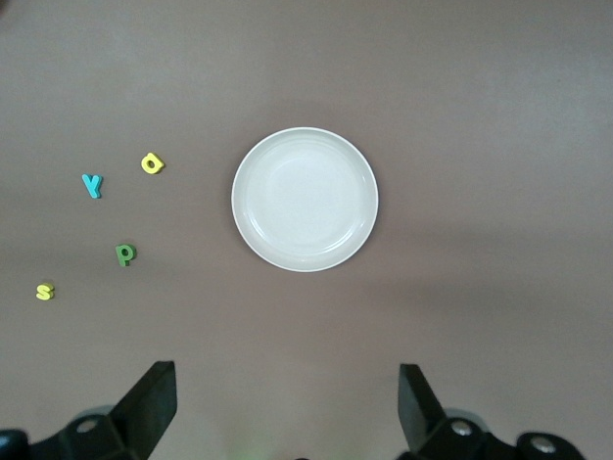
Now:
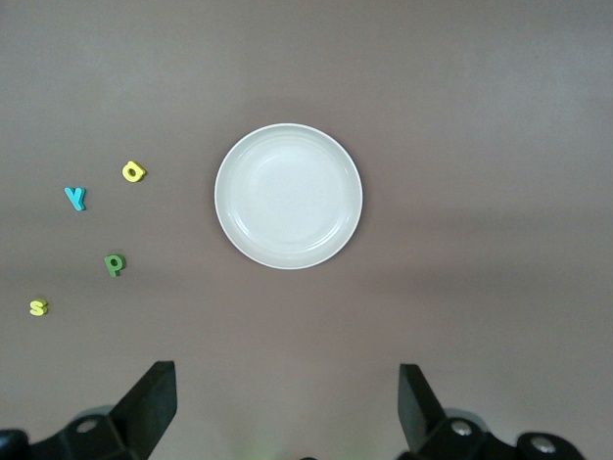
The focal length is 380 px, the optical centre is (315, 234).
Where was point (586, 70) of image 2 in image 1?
[605, 97]
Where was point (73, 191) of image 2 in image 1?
[91, 178]
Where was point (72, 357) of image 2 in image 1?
[75, 344]
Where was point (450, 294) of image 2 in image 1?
[456, 306]
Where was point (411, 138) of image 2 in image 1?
[430, 151]
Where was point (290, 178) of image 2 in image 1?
[308, 181]
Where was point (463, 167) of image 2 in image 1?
[478, 183]
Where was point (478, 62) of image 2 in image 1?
[501, 81]
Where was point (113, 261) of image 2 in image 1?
[124, 251]
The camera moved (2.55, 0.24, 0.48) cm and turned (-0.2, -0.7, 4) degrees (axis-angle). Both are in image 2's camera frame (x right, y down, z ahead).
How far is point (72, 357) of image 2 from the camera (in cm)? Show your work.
Match in image 1: (75, 344)
Lens distortion: small
With the camera's turn undone = (75, 344) rotated by (0.2, 0.7, -4) degrees = (90, 358)
Parallax in x = 90 - 72 = 18 px
Pixels from centre = 90 - 315 = -225 px
Depth = (focal length × move right - pixels from centre × move ahead) / parallax = (380 × 2.55 - (-225) × 0.48) / 18 = (969 - (-108)) / 18 = 1077 / 18 = 59.8 cm
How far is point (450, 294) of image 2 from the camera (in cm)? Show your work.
Match in image 1: (456, 306)
Lens distortion: small
With the camera's turn undone = (456, 306) rotated by (0.2, 0.7, -4) degrees = (466, 295)
Parallax in x = 466 - 450 = 16 px
Pixels from centre = 466 - 315 = 151 px
Depth = (focal length × move right - pixels from centre × move ahead) / parallax = (380 × 2.55 - 151 × 0.48) / 16 = (969 - 72.48) / 16 = 896.52 / 16 = 56.0 cm
